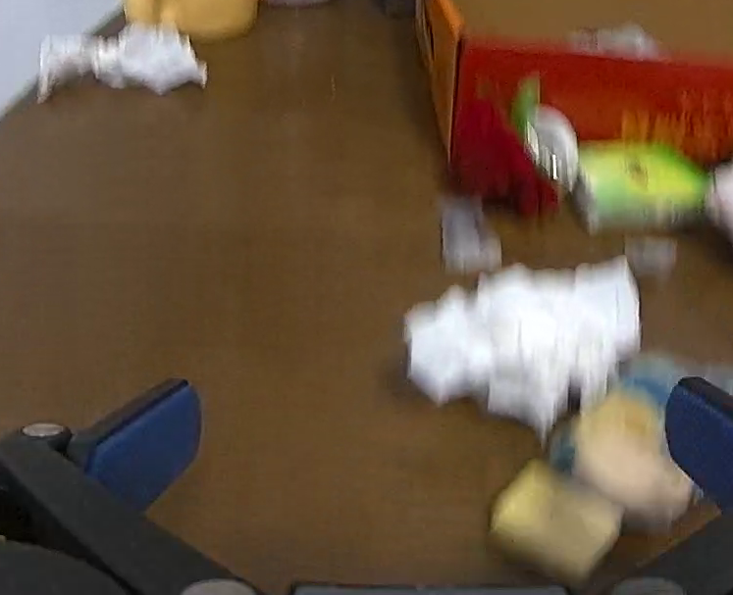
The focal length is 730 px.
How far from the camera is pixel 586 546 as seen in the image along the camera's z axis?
0.186 metres

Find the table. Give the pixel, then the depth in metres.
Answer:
(144,235), 0.317 metres

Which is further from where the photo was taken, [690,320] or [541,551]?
[690,320]

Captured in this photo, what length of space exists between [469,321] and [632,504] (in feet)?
0.242

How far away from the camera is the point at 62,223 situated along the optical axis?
0.322m

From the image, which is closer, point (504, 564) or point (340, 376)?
point (504, 564)

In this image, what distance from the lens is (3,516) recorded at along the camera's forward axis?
9.0 centimetres

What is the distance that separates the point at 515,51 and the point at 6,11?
663 millimetres

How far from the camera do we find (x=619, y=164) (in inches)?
13.32

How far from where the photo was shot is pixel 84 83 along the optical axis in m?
0.449

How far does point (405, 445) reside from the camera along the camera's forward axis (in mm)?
231

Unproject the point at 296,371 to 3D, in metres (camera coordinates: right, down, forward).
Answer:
(-0.024, 0.026, 0.255)

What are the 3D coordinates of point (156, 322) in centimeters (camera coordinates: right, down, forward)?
(-8.0, 1.1, 27.2)

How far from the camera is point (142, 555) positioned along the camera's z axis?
0.234 feet

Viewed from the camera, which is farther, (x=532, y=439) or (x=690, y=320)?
(x=690, y=320)

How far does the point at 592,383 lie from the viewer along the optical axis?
0.727ft

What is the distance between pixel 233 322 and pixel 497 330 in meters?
0.105

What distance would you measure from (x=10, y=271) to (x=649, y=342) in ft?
0.871
